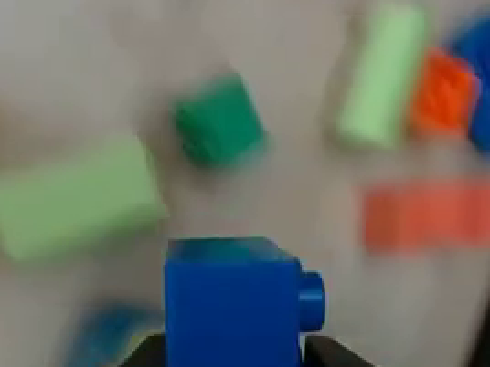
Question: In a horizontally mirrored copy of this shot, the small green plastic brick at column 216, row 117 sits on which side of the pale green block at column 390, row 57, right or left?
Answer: Right.

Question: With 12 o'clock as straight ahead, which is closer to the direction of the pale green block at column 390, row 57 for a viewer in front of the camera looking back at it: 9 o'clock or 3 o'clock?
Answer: 9 o'clock.

